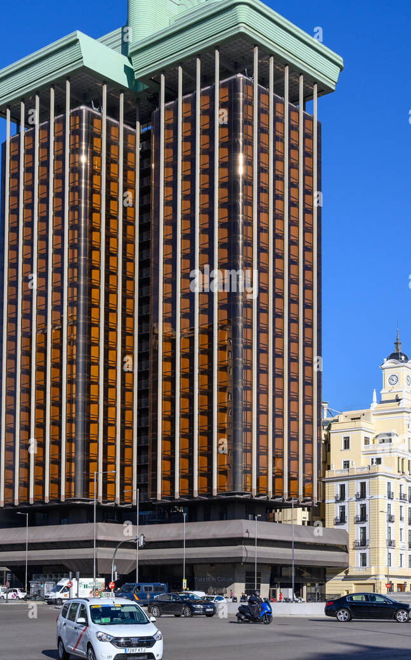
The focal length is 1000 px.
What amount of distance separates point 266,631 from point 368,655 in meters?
14.6

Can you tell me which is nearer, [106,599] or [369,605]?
[106,599]

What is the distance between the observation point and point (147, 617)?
24884mm

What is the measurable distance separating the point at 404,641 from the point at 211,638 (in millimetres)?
7140

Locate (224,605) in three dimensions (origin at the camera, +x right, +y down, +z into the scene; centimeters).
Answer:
(113, 1612, 5876)

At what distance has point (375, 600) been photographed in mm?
49607

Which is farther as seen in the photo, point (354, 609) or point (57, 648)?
point (354, 609)

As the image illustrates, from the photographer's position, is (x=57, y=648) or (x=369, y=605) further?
(x=369, y=605)

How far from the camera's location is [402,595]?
71864 millimetres

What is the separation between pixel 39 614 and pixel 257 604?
2180cm

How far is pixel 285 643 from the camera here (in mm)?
32932

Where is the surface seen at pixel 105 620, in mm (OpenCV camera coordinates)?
(-2338, 6813, 23645)

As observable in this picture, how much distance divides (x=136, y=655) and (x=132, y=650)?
0.14 metres

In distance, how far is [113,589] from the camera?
3149 inches

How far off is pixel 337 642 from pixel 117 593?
29240 mm

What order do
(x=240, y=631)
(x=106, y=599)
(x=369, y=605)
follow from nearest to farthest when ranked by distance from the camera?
(x=106, y=599), (x=240, y=631), (x=369, y=605)

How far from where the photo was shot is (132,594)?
5961 cm

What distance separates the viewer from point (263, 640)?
114ft

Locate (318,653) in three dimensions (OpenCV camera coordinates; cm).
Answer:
(312, 899, 2787)

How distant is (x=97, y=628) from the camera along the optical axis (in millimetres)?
23194

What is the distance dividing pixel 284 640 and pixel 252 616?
603 inches

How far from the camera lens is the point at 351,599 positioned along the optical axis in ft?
163

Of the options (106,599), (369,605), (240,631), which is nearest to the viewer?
(106,599)
